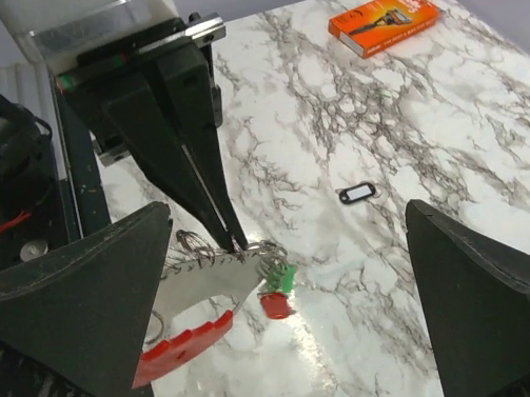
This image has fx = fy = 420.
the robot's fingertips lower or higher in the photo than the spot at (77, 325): Higher.
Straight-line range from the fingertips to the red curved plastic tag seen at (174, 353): 148 millimeters.
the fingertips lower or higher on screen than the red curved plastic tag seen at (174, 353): Higher.
